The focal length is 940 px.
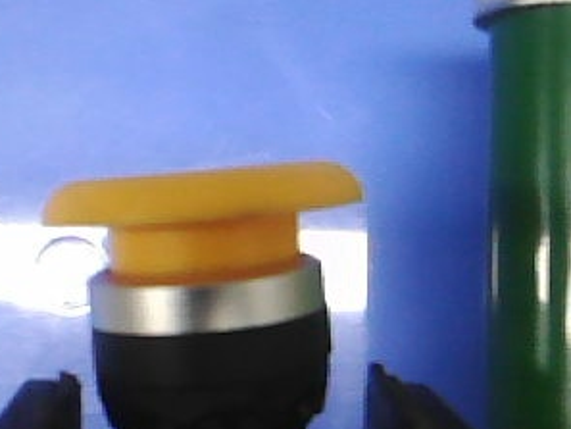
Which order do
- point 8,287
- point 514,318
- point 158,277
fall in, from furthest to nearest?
point 8,287 → point 514,318 → point 158,277

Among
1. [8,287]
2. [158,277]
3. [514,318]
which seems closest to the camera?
[158,277]

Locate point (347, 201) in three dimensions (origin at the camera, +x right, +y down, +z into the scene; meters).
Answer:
(0.008, -0.002, 0.117)

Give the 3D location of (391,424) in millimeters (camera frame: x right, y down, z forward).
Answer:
(13, 25, 114)

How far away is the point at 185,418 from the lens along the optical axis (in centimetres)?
10.7

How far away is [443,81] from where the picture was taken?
0.209 meters

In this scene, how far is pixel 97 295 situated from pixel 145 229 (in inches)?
0.41

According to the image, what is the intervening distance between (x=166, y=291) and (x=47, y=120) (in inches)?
4.22

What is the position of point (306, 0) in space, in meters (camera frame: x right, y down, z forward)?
(0.005, -0.047, 0.209)

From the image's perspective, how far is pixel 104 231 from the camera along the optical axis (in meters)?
0.201

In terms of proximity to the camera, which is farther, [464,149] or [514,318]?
[464,149]

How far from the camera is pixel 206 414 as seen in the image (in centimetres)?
10.7

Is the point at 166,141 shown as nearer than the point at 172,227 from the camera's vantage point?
No

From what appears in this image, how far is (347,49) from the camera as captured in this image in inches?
8.22

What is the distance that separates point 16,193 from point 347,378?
0.269ft

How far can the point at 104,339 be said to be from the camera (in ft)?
0.370

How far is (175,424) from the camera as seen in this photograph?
0.107m

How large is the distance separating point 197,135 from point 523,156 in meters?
0.079

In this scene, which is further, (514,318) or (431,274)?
(431,274)

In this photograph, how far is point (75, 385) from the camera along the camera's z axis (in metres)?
0.119

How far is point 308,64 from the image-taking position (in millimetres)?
208

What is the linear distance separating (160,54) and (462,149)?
0.069m
